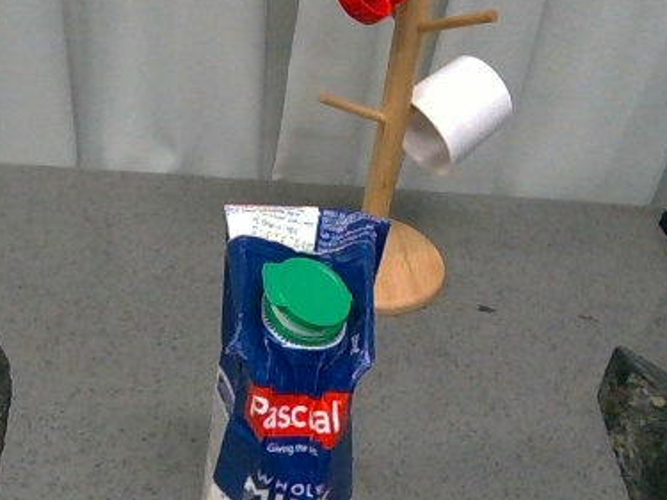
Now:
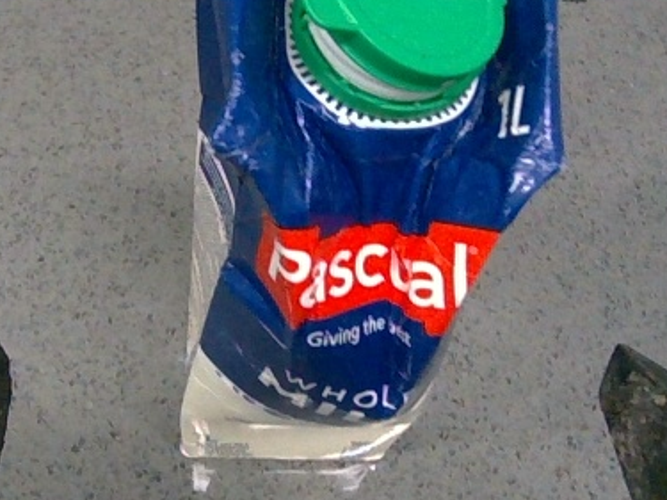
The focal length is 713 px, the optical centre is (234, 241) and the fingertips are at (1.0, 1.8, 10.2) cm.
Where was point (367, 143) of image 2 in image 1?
[295, 355]
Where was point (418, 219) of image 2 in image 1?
[318, 391]
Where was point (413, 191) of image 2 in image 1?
[315, 378]
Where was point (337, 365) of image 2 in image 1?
[282, 465]
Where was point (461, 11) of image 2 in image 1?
[331, 302]
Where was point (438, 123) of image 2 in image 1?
[325, 348]
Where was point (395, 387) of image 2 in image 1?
[313, 483]
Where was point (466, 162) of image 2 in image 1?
[338, 365]
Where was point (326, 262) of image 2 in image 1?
[276, 408]
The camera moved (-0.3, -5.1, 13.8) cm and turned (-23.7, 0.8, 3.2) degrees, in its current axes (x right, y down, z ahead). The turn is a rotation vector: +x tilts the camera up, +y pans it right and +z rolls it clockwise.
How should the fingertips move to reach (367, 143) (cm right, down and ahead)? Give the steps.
In image 1: (295, 355)
Lens distortion: small
Without the rotation = (295, 355) rotated by (23.7, -0.8, -3.2) degrees = (284, 52)
Parallax in y = 52 − 143 = -91 px
Pixels from centre = 52 − 241 = -189 px
Depth = (focal length × move down − pixels from centre × move ahead) / parallax = (713 × (-5.1) − (-189) × 13.8) / (-91) = (-3636.3 − (-2608.2)) / (-91) = -1028.1 / (-91) = 11.3 cm
Right of the camera = (x − centre x) × depth / focal length = (367 − 234) × 11.3 / 713 = 2.1 cm
Down from the camera = (y − centre y) × depth / focal length = (143 − 241) × 11.3 / 713 = -1.6 cm
Offset = (right, down, depth) − fingertips = (2.1, -1.6, 11.3) − (1.0, 1.8, 10.2) = (1.1, -3.4, 1.1) cm
Is that point where the fingertips would close? no
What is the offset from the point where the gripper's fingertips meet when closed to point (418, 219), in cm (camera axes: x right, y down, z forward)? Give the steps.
In image 1: (318, 391)
Lens distortion: small
Without the rotation = (318, 391) rotated by (23.7, -0.8, -3.2) degrees = (308, 87)
Parallax in y = 87 − 219 = -132 px
Pixels from centre = 87 − 241 = -154 px
Depth = (focal length × move down − pixels from centre × move ahead) / parallax = (713 × (-5.1) − (-154) × 13.8) / (-132) = (-3636.3 − (-2125.2)) / (-132) = -1511.1 / (-132) = 11.4 cm
Right of the camera = (x − centre x) × depth / focal length = (418 − 234) × 11.4 / 713 = 2.9 cm
Down from the camera = (y − centre y) × depth / focal length = (219 − 241) × 11.4 / 713 = -0.4 cm
Offset = (right, down, depth) − fingertips = (2.9, -0.4, 11.4) − (1.0, 1.8, 10.2) = (1.9, -2.2, 1.2) cm
Is that point where the fingertips would close? no
